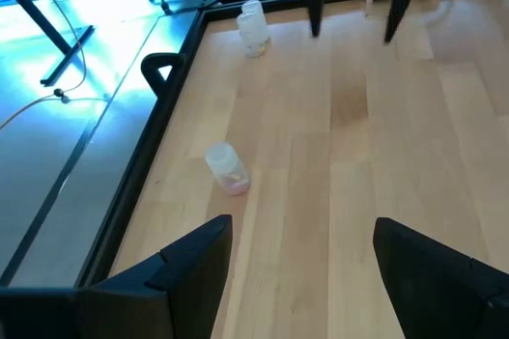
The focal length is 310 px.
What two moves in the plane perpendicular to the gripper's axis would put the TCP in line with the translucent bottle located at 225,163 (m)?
0.064 left, then 0.044 down

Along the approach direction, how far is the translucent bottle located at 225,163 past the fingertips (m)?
0.217

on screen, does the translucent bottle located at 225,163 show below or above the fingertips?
above

